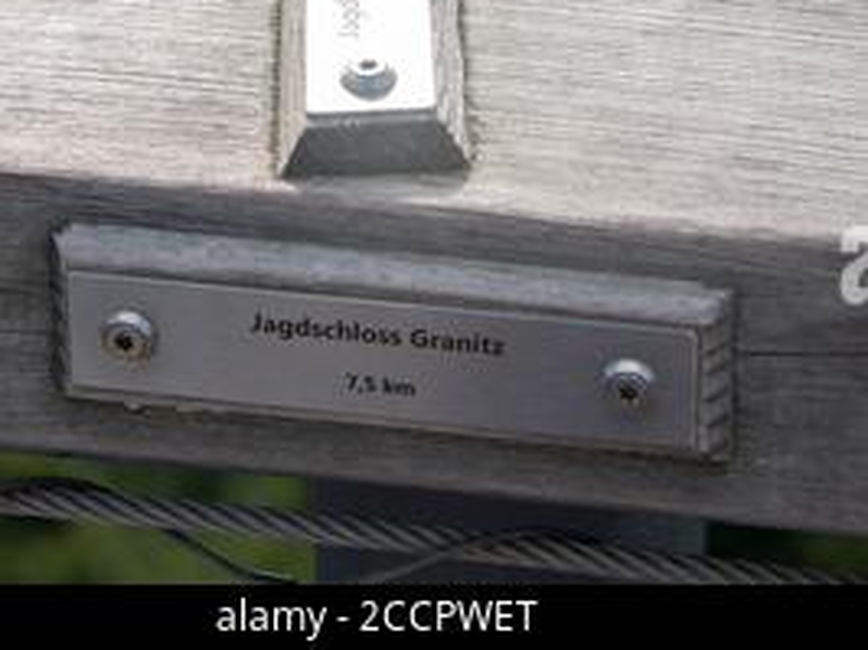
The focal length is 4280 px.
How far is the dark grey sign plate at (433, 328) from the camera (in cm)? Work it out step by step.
Edges: (57, 308), (730, 374)
Real span ≈ 12.7 cm
Span in the image = √((730 - 57)² + (374 - 308)²) = 676 px
Distance = focal length · real span / span in the image = 4280 · 12.7 / 676 = 80.4 cm
